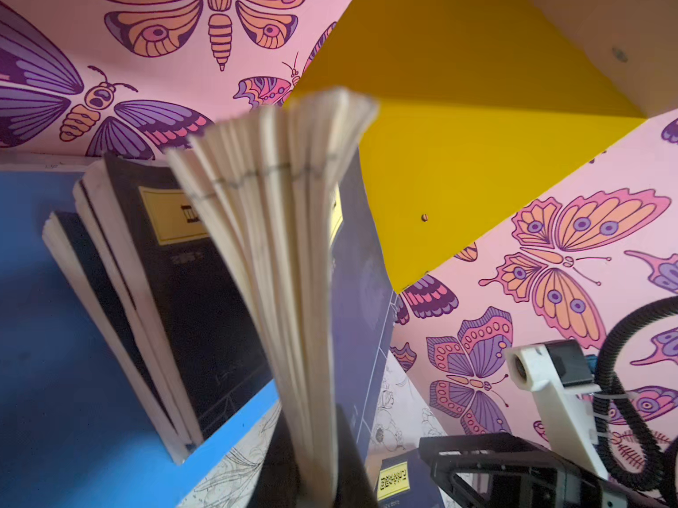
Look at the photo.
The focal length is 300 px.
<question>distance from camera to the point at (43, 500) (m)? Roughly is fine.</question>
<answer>roughly 0.11 meters</answer>
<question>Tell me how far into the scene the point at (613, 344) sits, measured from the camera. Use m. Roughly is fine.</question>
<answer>roughly 0.24 meters</answer>
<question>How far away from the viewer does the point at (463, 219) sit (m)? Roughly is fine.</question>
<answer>roughly 0.23 meters</answer>
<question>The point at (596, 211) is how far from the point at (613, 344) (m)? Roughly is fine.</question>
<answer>roughly 0.34 meters</answer>
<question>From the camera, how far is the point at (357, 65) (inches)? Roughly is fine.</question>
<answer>roughly 10 inches</answer>
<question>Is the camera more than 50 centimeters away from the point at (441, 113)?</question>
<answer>no</answer>
